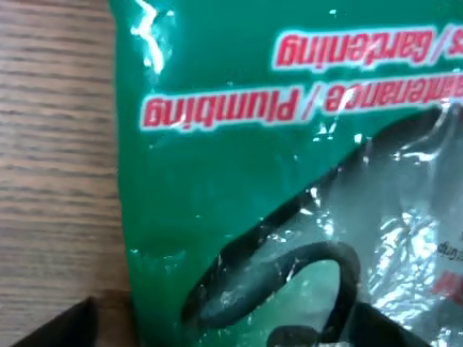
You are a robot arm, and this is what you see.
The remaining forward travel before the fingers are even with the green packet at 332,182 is 1.6 cm.
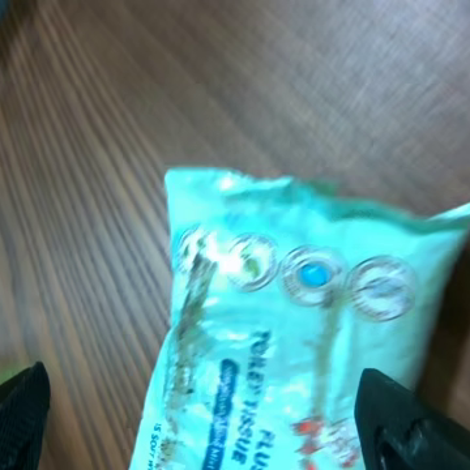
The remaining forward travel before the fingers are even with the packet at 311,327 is 1.1 cm.
